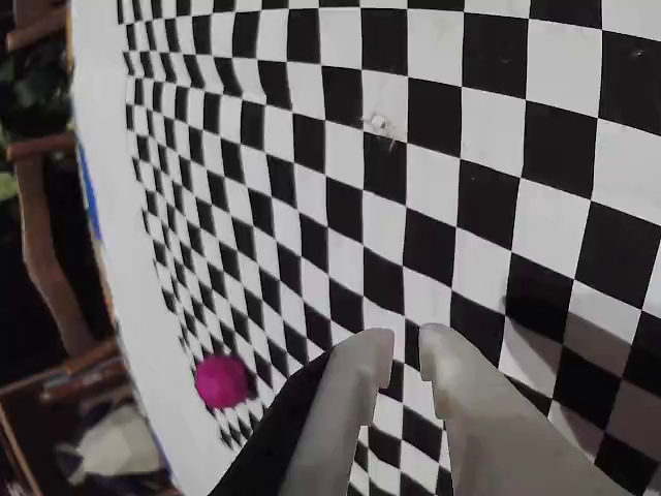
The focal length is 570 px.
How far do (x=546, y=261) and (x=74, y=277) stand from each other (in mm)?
798

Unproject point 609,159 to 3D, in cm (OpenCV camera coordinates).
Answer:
(5.3, -1.9, 11.5)

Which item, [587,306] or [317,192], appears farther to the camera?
[317,192]

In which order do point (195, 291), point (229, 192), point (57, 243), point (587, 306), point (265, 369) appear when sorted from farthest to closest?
point (57, 243), point (195, 291), point (265, 369), point (229, 192), point (587, 306)

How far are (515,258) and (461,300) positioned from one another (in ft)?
0.087

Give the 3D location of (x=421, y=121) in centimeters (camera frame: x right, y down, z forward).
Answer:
(1.4, -3.4, 15.5)

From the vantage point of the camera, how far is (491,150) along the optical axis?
0.140 metres

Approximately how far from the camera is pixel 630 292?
12.0cm

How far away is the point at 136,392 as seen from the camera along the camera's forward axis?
2.236 feet

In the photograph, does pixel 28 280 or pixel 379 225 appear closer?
pixel 379 225

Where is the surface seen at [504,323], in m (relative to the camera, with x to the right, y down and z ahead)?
(0.037, 0.022, 0.154)

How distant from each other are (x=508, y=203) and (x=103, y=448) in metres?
1.318

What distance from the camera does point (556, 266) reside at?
0.443 ft

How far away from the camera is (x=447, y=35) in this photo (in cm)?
13.8

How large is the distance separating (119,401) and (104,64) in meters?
1.195

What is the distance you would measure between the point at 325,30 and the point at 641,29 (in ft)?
0.350

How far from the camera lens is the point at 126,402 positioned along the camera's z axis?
1.316 metres

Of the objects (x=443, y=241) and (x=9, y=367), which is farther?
(x=9, y=367)

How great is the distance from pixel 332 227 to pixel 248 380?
163 millimetres

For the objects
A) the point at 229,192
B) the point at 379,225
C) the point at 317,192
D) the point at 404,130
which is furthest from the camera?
the point at 229,192

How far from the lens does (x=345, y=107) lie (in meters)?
0.178

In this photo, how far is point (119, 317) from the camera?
0.593 m

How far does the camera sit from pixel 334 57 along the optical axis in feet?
0.572
